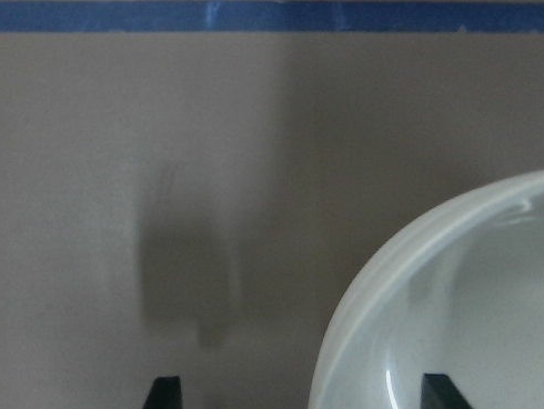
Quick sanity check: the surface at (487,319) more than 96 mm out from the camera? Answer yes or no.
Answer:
yes
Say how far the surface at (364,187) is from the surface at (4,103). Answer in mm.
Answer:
125 mm
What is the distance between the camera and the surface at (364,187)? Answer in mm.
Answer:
182 mm
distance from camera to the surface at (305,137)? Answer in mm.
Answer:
177 mm
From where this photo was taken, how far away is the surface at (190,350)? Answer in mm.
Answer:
188 mm
